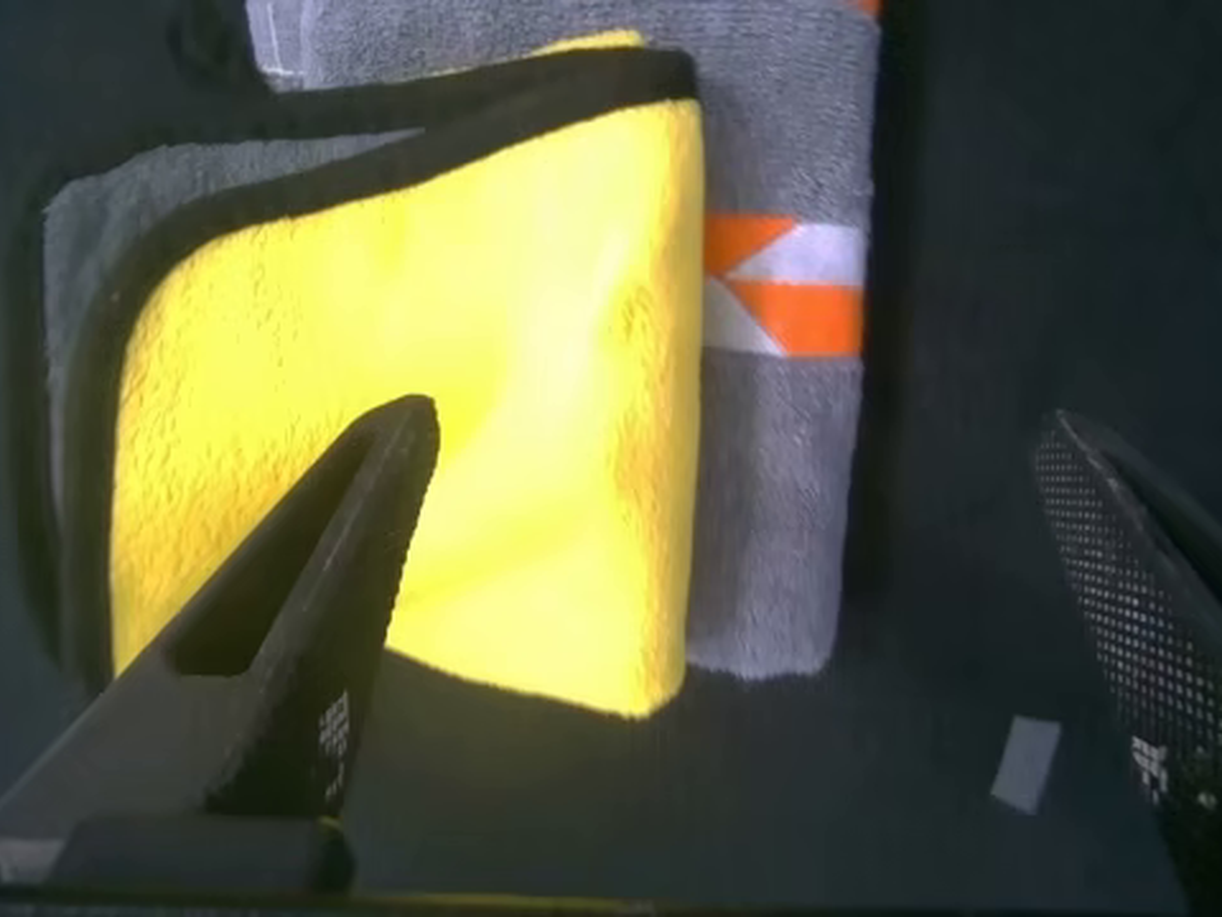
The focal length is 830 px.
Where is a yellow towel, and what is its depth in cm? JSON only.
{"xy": [492, 289], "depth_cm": 18.2}
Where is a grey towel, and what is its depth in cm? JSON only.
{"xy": [785, 52], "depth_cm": 19.2}
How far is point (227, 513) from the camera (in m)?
0.182
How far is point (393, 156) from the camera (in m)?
0.180
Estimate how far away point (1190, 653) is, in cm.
8.7
